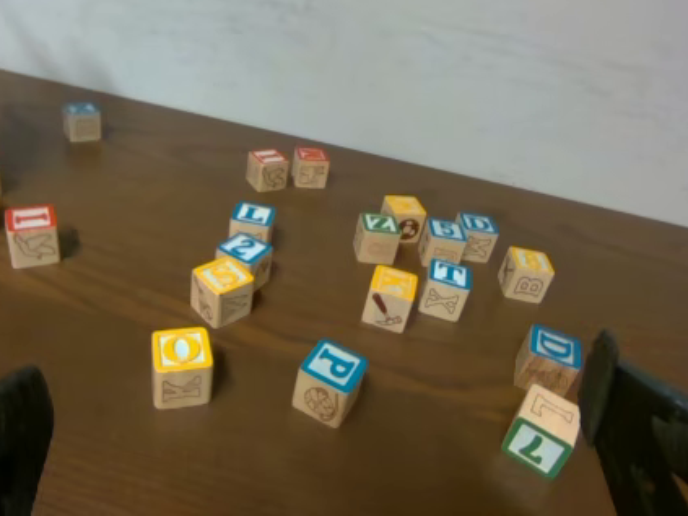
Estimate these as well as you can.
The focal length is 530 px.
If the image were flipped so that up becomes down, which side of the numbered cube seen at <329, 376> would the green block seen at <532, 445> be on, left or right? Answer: right
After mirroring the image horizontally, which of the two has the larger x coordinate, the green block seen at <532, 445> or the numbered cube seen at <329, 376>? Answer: the numbered cube
